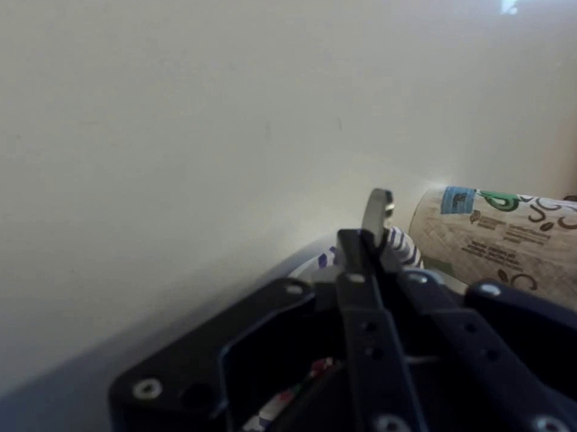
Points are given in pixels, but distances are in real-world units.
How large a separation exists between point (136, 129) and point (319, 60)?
3.87 inches

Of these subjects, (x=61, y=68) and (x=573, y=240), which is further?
(x=573, y=240)

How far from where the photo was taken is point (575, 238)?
0.241 metres

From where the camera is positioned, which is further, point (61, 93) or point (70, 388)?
point (70, 388)

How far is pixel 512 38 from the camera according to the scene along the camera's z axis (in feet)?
1.160

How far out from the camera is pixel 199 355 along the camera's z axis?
9.4 centimetres

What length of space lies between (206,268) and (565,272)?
0.190 m

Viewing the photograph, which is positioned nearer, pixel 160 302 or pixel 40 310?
pixel 40 310

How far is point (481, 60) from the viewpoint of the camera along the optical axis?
326 mm

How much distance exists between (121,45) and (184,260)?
0.088 meters

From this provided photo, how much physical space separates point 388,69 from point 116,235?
0.175m

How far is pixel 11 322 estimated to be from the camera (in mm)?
146

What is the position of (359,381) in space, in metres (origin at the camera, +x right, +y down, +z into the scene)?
(0.013, 0.029, 0.079)

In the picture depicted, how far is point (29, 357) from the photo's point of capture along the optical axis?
0.504 feet

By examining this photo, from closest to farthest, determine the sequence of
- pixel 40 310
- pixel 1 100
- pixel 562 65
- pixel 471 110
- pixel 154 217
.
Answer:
1. pixel 1 100
2. pixel 40 310
3. pixel 154 217
4. pixel 471 110
5. pixel 562 65

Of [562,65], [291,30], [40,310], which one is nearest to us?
[40,310]

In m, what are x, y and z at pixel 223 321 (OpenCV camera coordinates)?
(-0.016, 0.026, 0.107)

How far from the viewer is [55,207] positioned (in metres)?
0.145

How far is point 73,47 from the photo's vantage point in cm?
13.5

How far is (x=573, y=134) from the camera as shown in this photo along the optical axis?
21.53 inches

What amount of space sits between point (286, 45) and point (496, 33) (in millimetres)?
215

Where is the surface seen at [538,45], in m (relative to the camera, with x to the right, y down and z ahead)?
(0.219, -0.150, 0.393)

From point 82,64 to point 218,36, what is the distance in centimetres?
5.4
